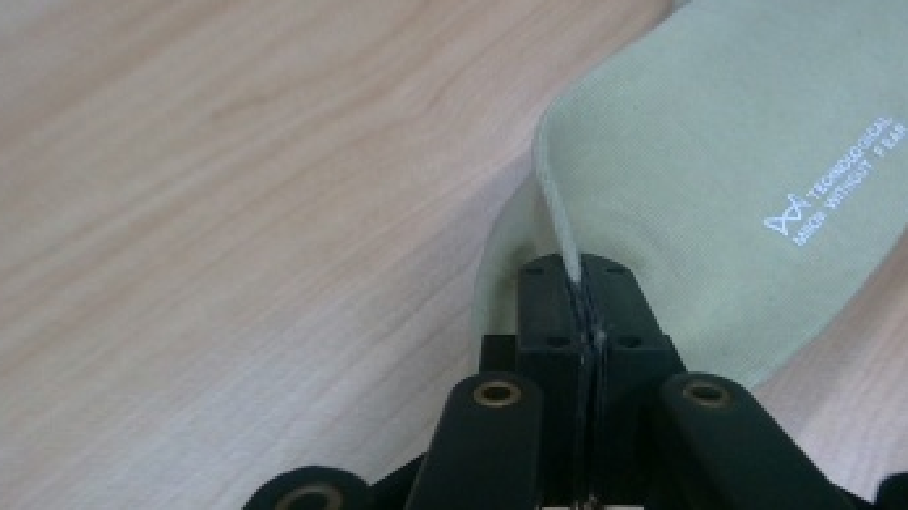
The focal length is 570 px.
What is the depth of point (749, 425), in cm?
6.8
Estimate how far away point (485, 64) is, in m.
0.20
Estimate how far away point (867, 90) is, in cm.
13.9
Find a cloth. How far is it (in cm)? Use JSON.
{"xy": [744, 150], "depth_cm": 13.0}
